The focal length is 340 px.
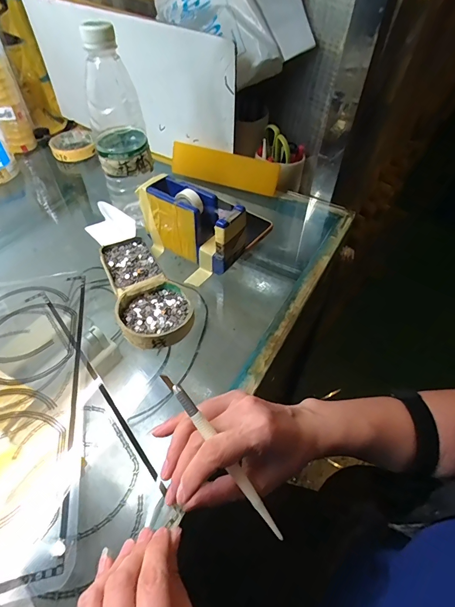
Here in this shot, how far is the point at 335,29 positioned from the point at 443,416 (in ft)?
1.651

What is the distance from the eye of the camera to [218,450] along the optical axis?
0.755ft

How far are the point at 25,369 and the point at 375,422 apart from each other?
331 millimetres

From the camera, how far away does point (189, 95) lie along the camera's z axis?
1.737 feet

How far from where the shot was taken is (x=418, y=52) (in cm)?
62.8

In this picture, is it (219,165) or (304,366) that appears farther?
(304,366)

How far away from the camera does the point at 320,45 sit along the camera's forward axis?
0.491 meters

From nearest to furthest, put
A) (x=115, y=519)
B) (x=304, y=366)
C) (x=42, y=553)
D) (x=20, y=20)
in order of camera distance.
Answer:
(x=42, y=553) < (x=115, y=519) < (x=20, y=20) < (x=304, y=366)

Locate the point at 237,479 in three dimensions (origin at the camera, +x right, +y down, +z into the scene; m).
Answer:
(0.007, 0.129, 0.250)

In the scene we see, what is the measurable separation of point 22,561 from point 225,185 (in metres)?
0.525

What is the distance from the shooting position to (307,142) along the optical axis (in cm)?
58.6

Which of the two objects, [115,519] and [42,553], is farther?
[115,519]

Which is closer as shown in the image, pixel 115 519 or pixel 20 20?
pixel 115 519

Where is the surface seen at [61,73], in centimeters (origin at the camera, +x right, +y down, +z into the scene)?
(-31.8, -44.1, 65.9)

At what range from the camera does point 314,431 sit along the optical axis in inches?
11.30

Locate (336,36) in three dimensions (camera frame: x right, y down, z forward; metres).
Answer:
(0.149, -0.363, 0.468)

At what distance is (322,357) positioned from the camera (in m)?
1.174

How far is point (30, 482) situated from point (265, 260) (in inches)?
21.41

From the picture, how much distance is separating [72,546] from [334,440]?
0.689ft

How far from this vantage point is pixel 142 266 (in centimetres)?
43.2

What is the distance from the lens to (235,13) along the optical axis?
0.478m

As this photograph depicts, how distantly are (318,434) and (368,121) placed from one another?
44.5 cm

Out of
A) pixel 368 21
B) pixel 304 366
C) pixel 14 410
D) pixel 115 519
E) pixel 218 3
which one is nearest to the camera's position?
pixel 115 519
